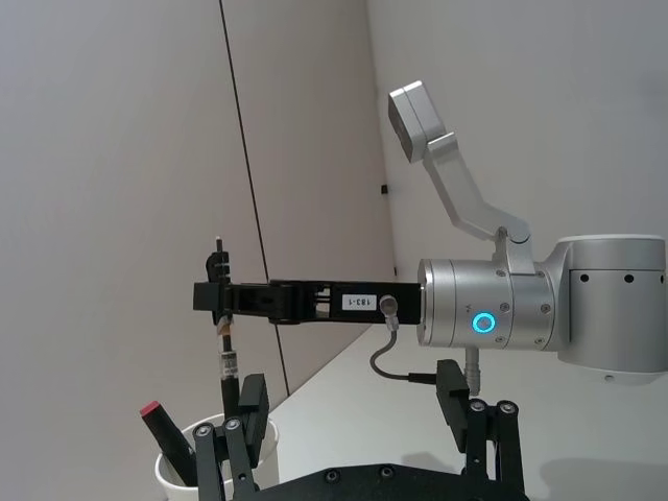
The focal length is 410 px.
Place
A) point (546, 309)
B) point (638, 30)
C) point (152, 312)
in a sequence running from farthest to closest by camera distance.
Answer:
point (638, 30) > point (152, 312) > point (546, 309)

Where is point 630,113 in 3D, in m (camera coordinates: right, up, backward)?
(0.424, 0.190, -0.585)

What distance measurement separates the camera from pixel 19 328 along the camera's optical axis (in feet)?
1.02

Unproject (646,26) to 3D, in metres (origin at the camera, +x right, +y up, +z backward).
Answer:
(0.419, 0.295, -0.550)

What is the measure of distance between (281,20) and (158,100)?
24.8cm

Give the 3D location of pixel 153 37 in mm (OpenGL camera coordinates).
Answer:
(-183, 210, -410)

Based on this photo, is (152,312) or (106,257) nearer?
(106,257)

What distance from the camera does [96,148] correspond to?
365 mm

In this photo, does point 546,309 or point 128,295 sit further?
point 128,295

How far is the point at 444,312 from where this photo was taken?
250 mm

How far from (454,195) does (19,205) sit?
1.067 ft

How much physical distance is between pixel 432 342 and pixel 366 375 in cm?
38.7

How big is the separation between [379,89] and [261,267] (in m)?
0.46

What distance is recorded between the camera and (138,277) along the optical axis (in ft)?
1.30

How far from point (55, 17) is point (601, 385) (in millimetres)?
693

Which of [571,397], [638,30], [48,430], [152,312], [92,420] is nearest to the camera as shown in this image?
[48,430]

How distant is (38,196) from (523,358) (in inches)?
24.39

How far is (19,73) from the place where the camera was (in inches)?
12.39

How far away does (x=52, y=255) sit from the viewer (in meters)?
0.33

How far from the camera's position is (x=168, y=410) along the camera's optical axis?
0.42m

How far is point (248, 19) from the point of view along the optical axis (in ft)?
1.69

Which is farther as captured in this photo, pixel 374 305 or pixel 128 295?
pixel 128 295

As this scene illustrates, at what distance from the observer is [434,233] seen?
833 millimetres
